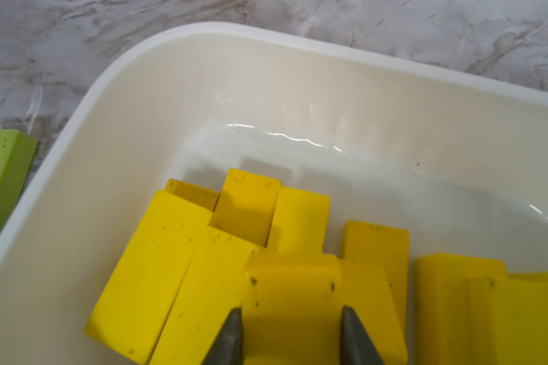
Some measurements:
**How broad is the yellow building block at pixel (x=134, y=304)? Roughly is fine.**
~3 centimetres

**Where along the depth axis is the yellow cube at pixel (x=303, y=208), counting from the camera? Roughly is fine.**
~13 centimetres

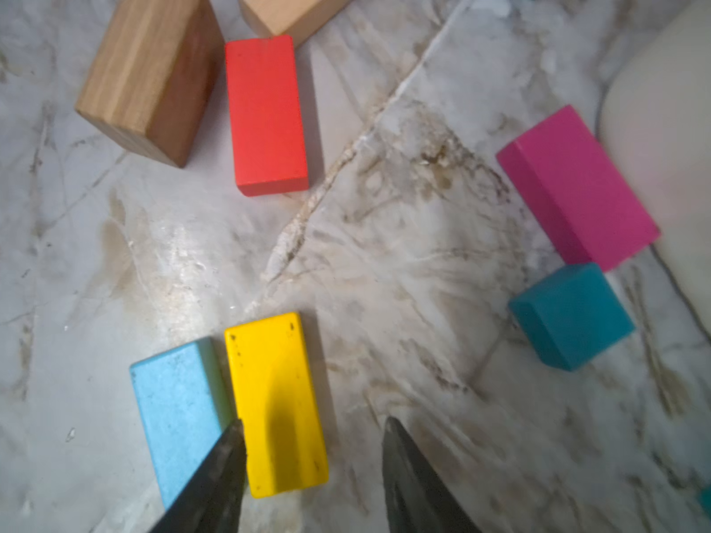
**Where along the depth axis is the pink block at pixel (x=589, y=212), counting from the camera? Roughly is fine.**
~12 centimetres

